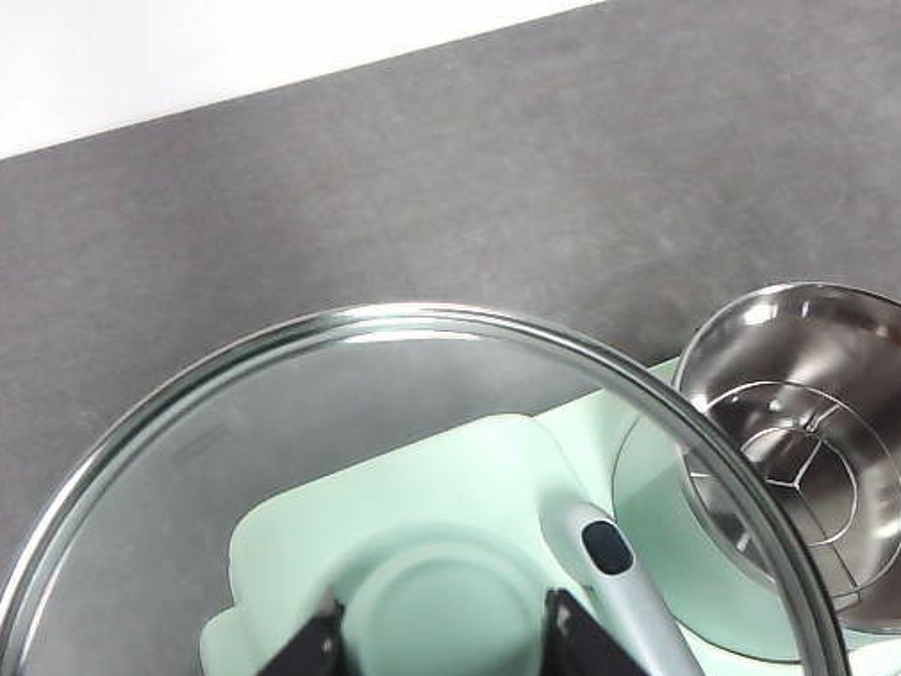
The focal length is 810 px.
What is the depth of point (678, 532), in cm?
34.3
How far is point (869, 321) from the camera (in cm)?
38.3
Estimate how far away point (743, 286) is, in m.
0.543
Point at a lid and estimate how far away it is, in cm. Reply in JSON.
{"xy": [423, 464], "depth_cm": 37.7}
